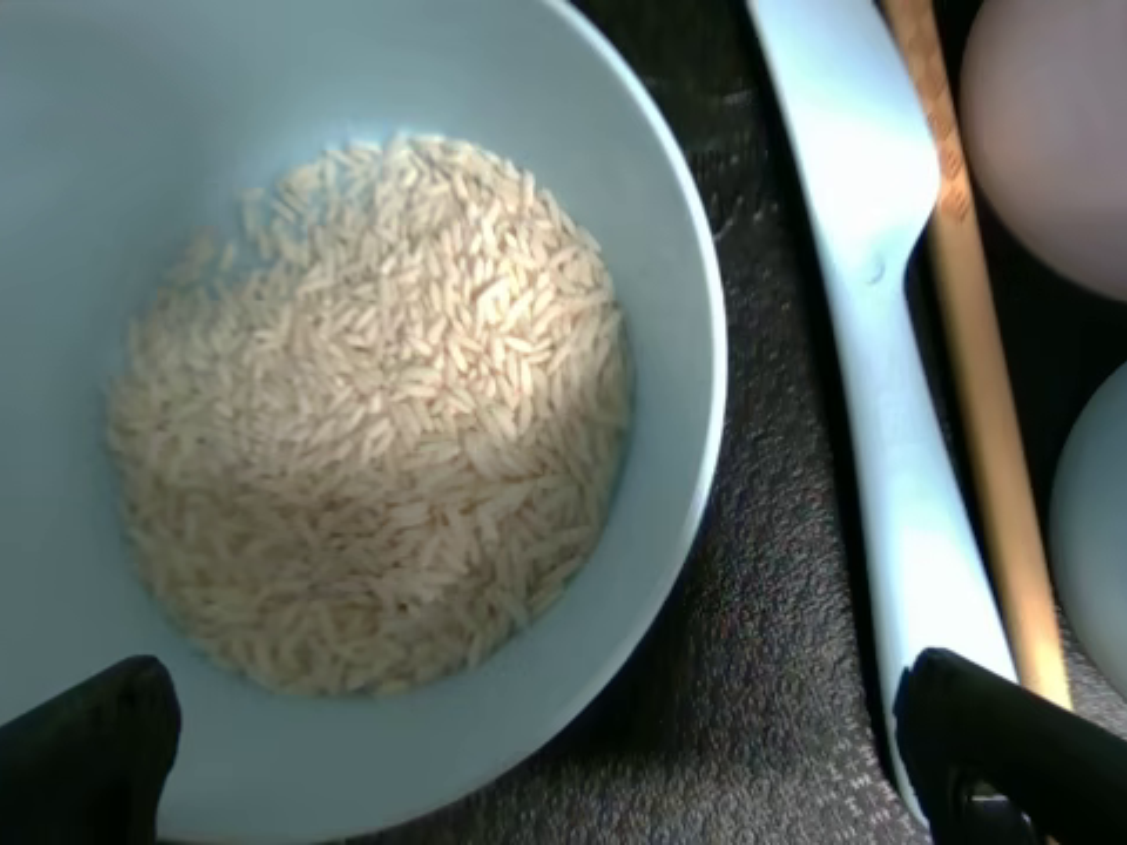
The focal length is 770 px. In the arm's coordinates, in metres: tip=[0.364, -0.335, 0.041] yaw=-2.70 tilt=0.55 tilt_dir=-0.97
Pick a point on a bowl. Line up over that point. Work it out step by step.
Bowl: pixel (81, 125)
Where the gripper would land: (537, 678)
Offset right in the picture ~ -0.072 m
Offset up in the picture ~ 0.082 m
Picture right, in the arm's axes = (cos(yaw), sin(yaw)) = (cos(-2.70), sin(-2.70)) = (-0.904, -0.427)
Picture up, in the arm's axes = (-sin(yaw), cos(yaw)) = (0.427, -0.904)
Move = offset right * picture right + offset up * picture up = -0.072 * (-0.904, -0.427) + 0.082 * (0.427, -0.904) = (0.100, -0.043) m
Target = tip + move = (0.364, -0.335) + (0.100, -0.043) = (0.464, -0.378) m
Length of the move = sqrt(0.100**2 + (-0.043)**2) = 0.109 m
Lined up to begin with (within 0.02 m)? 0.109 >= 0.02, so no
